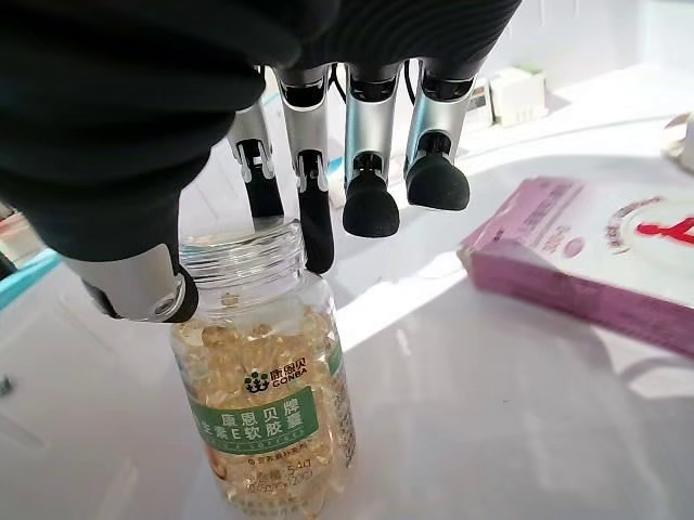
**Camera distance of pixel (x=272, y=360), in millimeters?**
87

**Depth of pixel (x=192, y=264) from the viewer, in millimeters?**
84

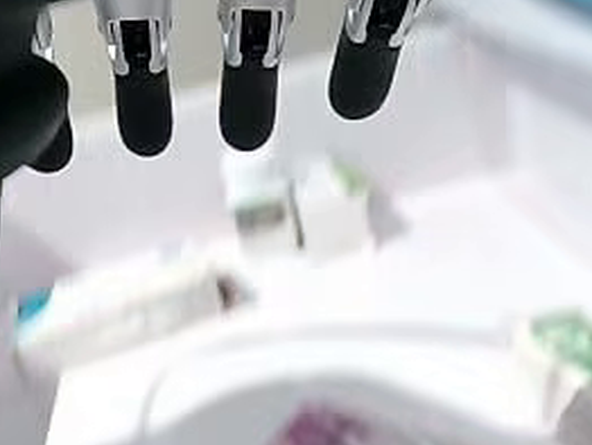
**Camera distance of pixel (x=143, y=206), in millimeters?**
465

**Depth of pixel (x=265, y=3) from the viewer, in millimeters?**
129

